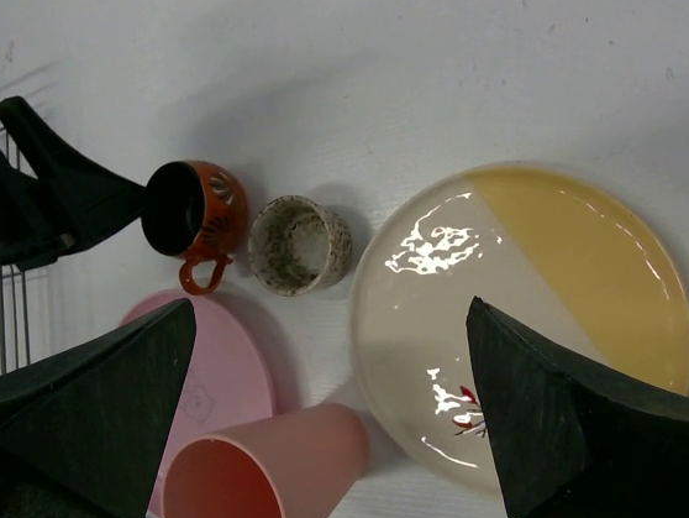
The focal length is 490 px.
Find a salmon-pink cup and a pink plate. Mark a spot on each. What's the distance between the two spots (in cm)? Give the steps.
Salmon-pink cup: pixel (317, 451), depth ≈ 28.7 cm
Pink plate: pixel (227, 391), depth ≈ 41.1 cm
Difference across the image ≈ 8.3 cm
Depth difference = 41.1 - 28.7 = 12.4 cm
Distance = √(difference across the image² + depth difference²) = √(8.3² + 12.4²) = 14.9 cm
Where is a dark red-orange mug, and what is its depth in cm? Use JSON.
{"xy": [185, 202], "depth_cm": 40.8}
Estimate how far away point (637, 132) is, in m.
0.285
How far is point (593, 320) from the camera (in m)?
0.285
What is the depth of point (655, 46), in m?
0.282
